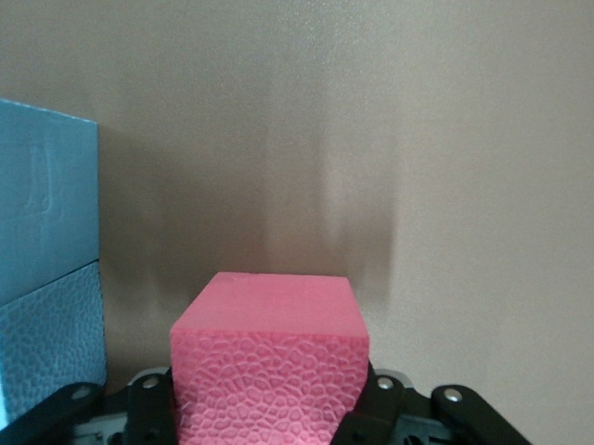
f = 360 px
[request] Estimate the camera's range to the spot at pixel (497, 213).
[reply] 6.5 inches
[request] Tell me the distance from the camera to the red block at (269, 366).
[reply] 4.3 inches
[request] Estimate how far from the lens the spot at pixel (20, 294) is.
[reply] 4.5 inches
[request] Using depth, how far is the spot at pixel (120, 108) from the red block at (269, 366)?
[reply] 4.8 inches
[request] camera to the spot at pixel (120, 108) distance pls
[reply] 6.0 inches
